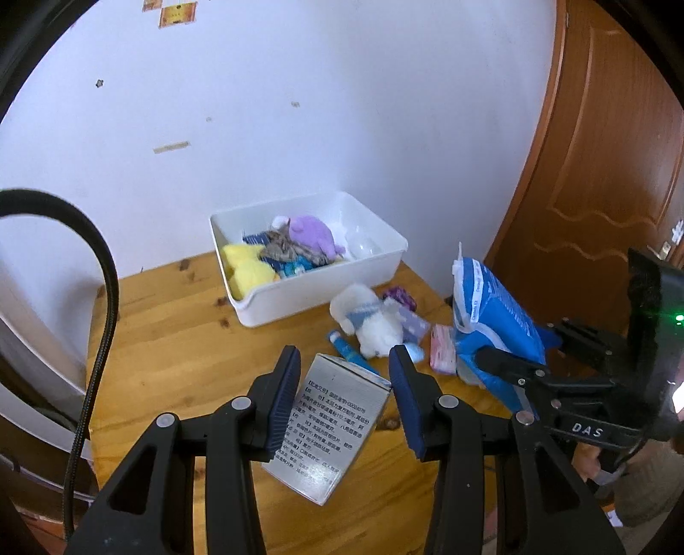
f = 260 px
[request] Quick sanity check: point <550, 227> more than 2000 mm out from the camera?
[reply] No.
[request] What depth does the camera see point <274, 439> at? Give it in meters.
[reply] 0.069 m.
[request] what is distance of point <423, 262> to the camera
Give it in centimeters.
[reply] 93.9 cm.
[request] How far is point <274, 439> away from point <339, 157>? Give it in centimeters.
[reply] 54.1 cm.
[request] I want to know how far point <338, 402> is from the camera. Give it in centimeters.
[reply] 10.1 cm.
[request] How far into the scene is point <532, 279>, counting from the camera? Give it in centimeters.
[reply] 103.4 cm.
